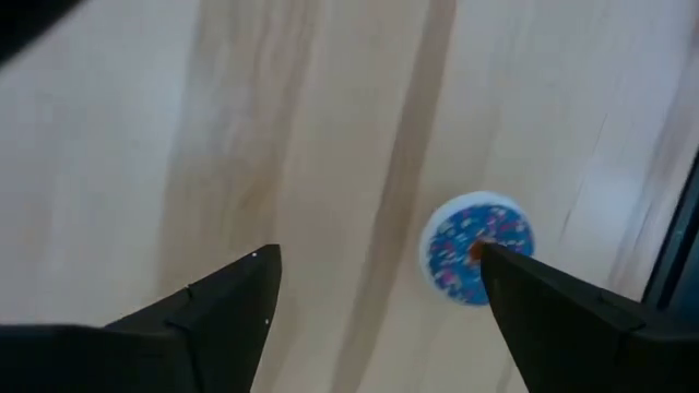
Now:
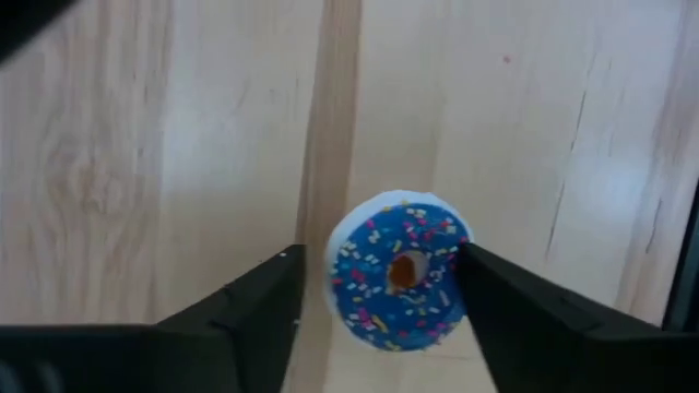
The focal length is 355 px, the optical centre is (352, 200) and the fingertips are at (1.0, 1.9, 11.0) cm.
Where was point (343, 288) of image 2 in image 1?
[435, 255]
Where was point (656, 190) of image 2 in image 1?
[646, 205]
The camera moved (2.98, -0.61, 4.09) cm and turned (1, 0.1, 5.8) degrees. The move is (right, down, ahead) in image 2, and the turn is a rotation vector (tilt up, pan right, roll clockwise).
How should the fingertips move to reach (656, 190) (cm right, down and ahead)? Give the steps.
Same point in image 1: (646, 205)
Lens distortion: small, but the parallax is too slight for a reliable depth
Depth ~ 11.9 cm
Right of the camera ~ 10.4 cm
Down from the camera ~ -0.3 cm
From the fingertips = (right, down, depth) - fingertips = (10.4, -0.3, 11.9) - (1.0, 1.9, 11.0) = (9.4, -2.2, 0.9) cm
Between the fingers? no
